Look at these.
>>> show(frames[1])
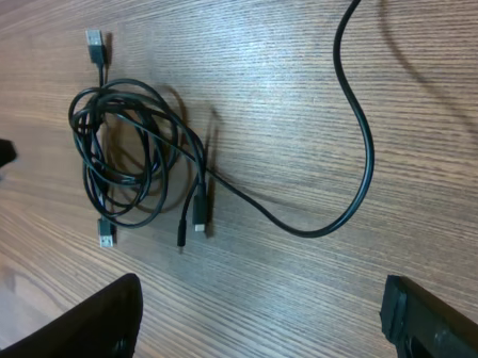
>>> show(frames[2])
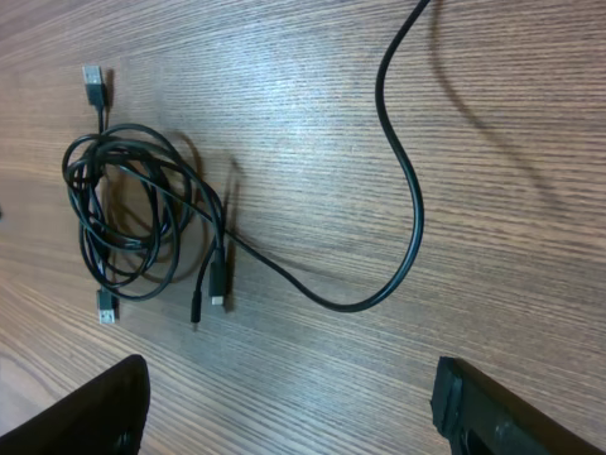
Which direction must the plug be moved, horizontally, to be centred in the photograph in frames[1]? right
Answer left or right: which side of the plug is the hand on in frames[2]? right
